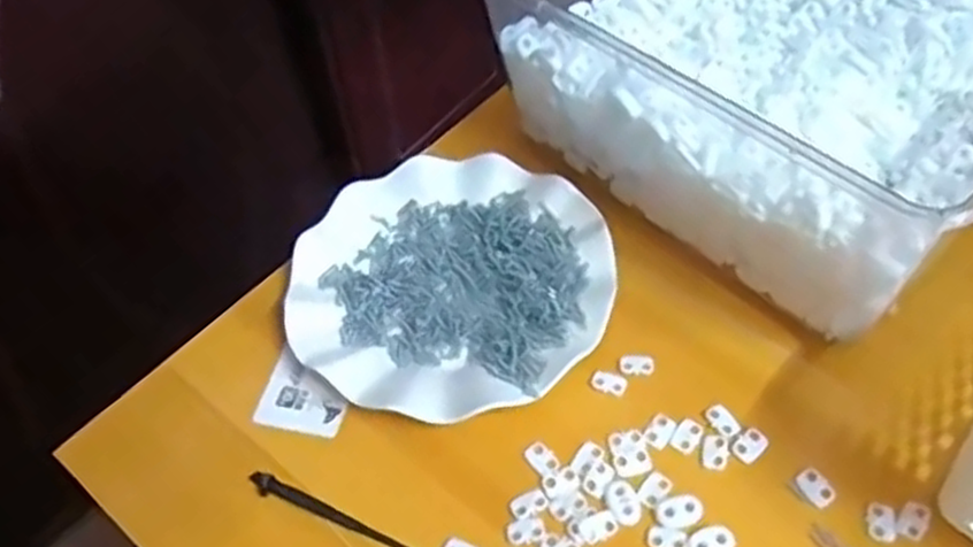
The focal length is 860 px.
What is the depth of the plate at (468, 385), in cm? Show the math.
Edges: (287, 287), (618, 287)
Actual size ≈ 19.2 cm
Size in the image = 618 - 287 = 331 px
Depth = focal length · actual size / size in the image = 860 · 19.2 / 331 = 49.9 cm
